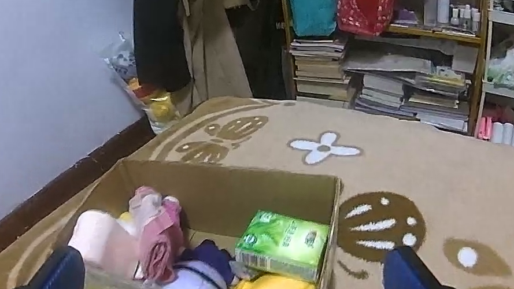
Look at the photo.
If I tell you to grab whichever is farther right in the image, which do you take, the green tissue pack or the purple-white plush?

the green tissue pack

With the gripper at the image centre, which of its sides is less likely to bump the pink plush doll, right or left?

right

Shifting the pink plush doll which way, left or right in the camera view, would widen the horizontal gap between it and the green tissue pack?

left

